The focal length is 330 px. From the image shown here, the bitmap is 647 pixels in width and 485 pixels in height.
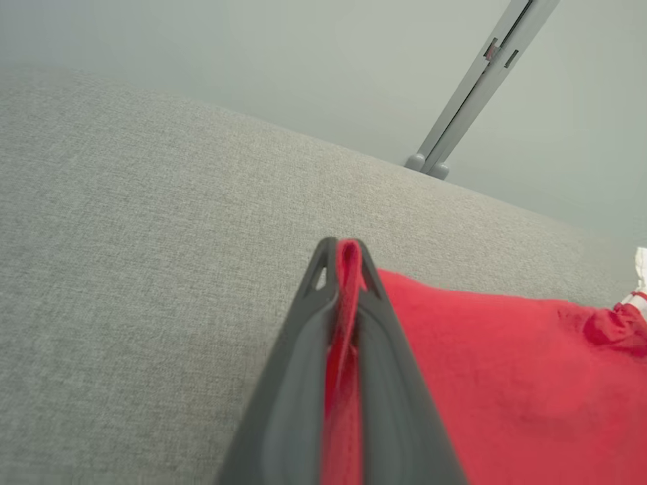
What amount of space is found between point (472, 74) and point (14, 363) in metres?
0.74

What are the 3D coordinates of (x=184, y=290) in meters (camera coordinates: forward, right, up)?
(0.174, -0.073, -0.025)

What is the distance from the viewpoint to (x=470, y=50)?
0.58m

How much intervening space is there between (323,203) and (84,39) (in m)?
0.62

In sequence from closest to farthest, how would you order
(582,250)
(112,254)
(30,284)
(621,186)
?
(30,284) < (112,254) < (582,250) < (621,186)

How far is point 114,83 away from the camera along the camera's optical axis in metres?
0.30

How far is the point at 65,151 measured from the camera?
21.4 cm

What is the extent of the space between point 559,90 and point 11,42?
1.06 m

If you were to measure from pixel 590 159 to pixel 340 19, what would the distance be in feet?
2.16

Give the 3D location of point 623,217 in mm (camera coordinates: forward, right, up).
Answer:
(858, 829, 67)

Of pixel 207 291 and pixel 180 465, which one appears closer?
pixel 180 465

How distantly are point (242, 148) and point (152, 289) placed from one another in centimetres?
15.5

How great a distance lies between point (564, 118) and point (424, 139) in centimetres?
29.9

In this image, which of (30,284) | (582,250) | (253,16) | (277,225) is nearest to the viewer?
(30,284)

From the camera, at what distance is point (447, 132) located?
702 mm

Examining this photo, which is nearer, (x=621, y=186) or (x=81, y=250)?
(x=81, y=250)

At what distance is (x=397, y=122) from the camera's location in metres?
0.69

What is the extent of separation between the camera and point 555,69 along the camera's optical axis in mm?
603

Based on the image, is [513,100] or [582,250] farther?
[513,100]

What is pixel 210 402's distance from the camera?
0.14 metres

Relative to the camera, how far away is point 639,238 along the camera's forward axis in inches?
35.67

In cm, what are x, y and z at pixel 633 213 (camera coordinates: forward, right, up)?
(84.4, 84.7, 7.9)

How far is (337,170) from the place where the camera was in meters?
0.31
